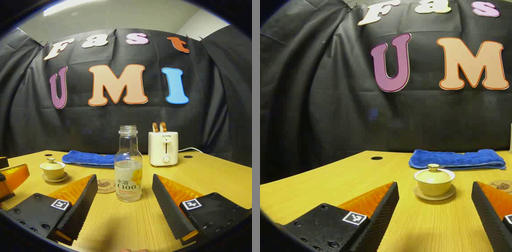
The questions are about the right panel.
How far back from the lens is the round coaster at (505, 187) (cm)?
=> 20.7
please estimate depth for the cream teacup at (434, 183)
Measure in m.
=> 0.232
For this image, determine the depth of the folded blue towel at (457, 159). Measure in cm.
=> 39.9
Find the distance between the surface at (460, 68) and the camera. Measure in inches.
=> 20.4
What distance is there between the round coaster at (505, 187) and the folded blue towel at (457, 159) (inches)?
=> 7.8
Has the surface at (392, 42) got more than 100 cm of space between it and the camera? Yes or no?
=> No.
